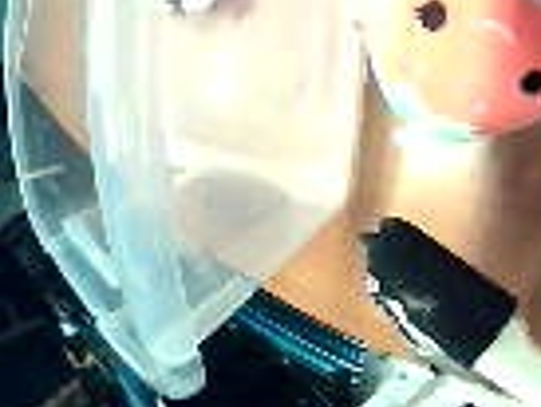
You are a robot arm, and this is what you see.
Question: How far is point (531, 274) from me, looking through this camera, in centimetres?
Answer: 16.5

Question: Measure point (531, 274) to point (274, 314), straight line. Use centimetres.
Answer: 33.0

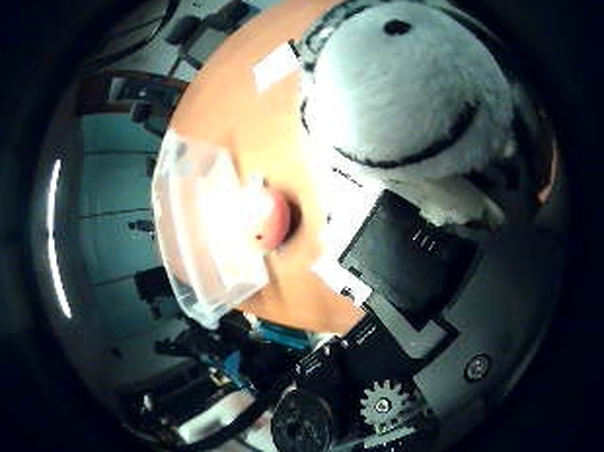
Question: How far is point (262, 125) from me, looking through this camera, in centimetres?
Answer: 30.1

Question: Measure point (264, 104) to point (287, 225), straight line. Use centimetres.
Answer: 31.1

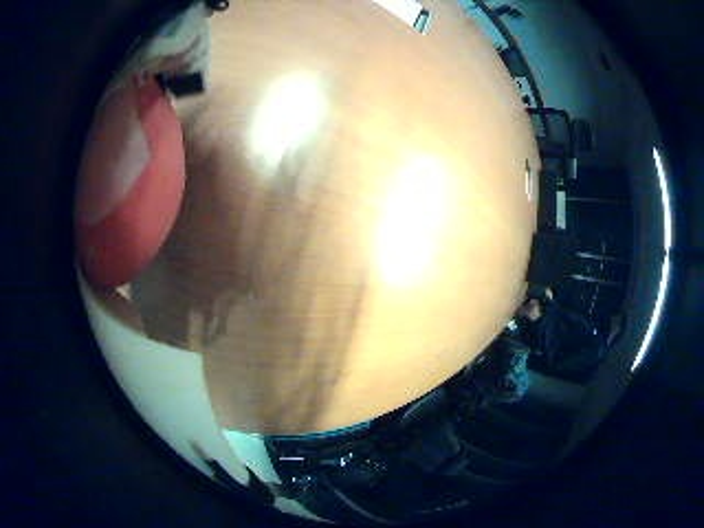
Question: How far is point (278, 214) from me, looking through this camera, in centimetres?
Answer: 9.5

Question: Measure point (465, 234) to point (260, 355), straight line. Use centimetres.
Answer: 26.9

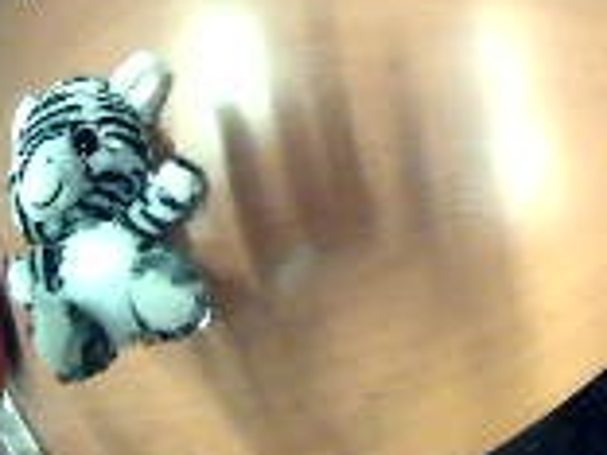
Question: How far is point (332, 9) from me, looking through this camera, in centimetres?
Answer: 17.4

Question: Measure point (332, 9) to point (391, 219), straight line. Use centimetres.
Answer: 14.8

